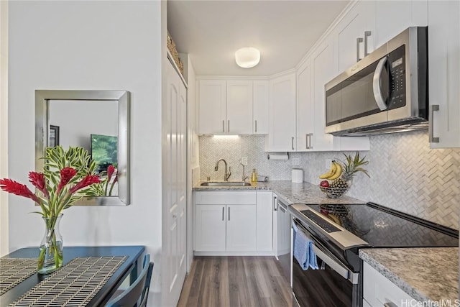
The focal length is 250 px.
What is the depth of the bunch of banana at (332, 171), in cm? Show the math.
Edge pixels: (336, 161), (322, 179)
Physical span ≈ 22.3 cm
Apparent span = √((336 - 322)² + (179 - 161)²) = 23 px
Distance from the camera = focal length · physical span / apparent span = 250 · 22.3 / 23 = 242.4 cm
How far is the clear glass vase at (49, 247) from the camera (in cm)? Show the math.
Edge pixels: (45, 218), (44, 274)
Physical span ≈ 26.5 cm
Apparent span = √((45 - 44)² + (274 - 218)²) = 56 px
Distance from the camera = focal length · physical span / apparent span = 250 · 26.5 / 56 = 118.3 cm
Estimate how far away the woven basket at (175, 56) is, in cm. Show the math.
Edge pixels: (167, 35), (183, 75)
Physical span ≈ 37.1 cm
Apparent span = √((183 - 167)² + (75 - 35)²) = 43 px
Distance from the camera = focal length · physical span / apparent span = 250 · 37.1 / 43 = 215.7 cm
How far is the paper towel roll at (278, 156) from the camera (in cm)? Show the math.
Edge pixels: (267, 156), (289, 156)
Physical span ≈ 33.2 cm
Apparent span = 289 - 267 = 22 px
Distance from the camera = focal length · physical span / apparent span = 250 · 33.2 / 22 = 377.3 cm
